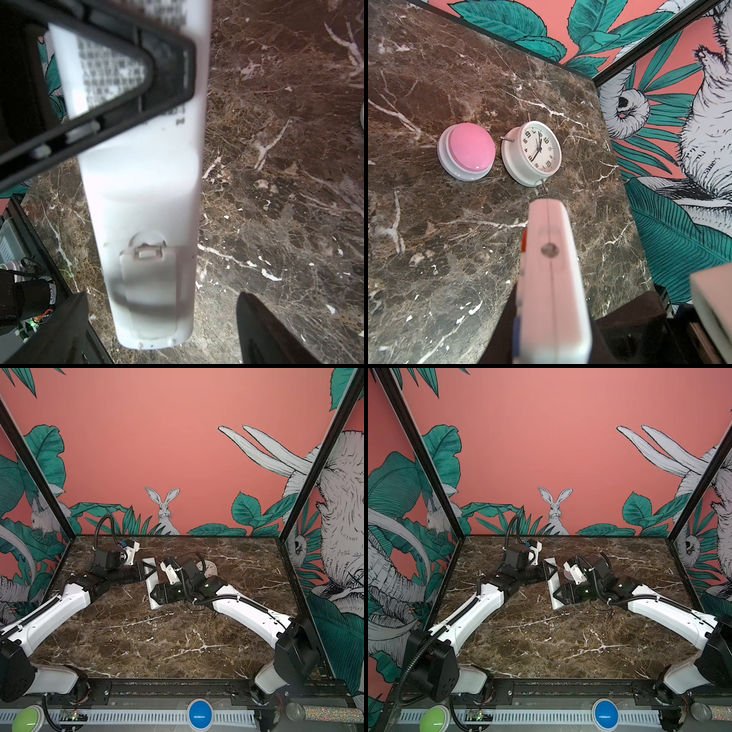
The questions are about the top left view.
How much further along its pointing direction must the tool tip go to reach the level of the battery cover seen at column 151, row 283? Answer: Approximately 0.007 m
